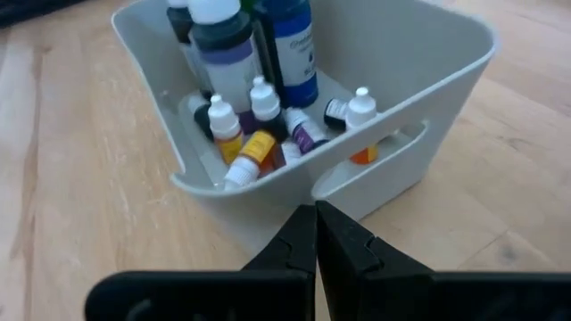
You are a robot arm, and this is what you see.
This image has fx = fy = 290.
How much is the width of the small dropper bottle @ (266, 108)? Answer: That'd be about 16 mm.
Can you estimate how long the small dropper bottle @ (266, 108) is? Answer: It comes to about 39 mm.
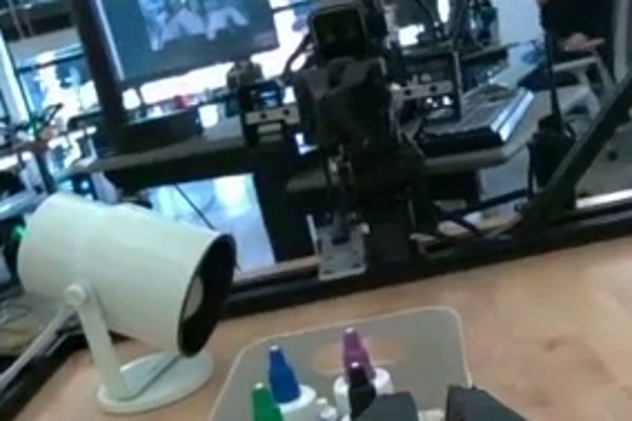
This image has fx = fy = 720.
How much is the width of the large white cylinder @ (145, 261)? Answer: That'd be about 98 mm.
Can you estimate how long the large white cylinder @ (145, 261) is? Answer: It comes to about 171 mm.
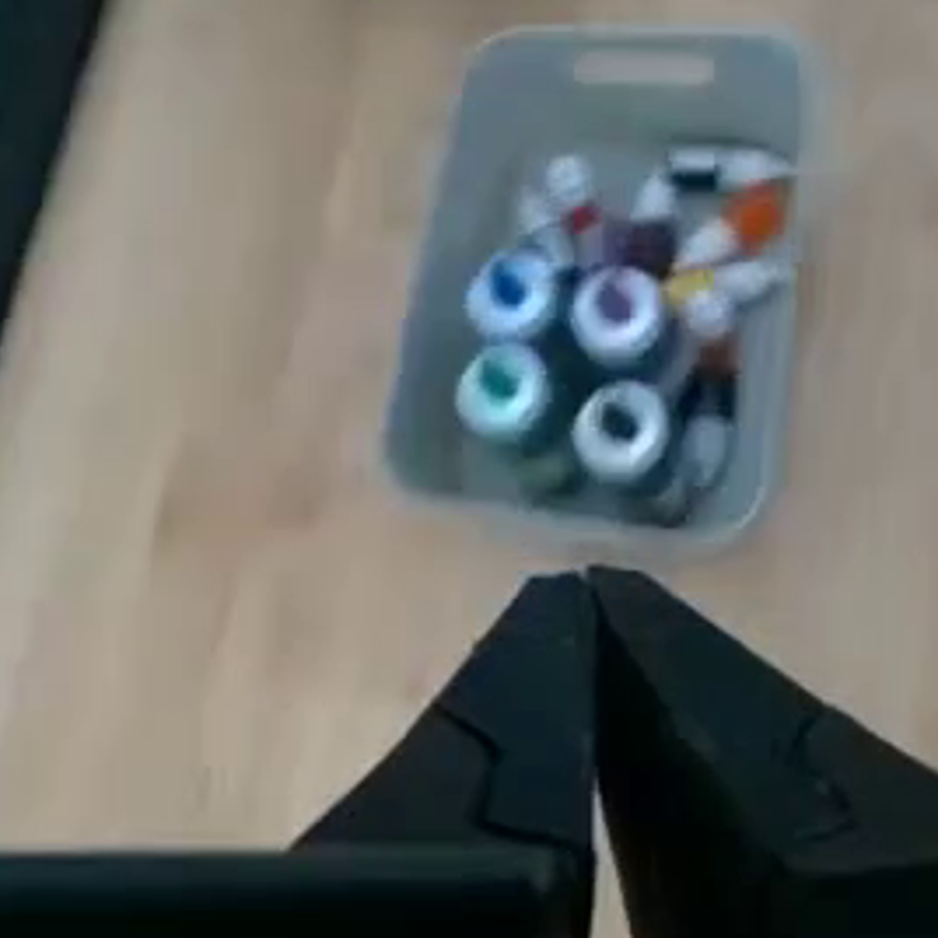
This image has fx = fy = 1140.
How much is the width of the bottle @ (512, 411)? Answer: That'd be about 31 mm.
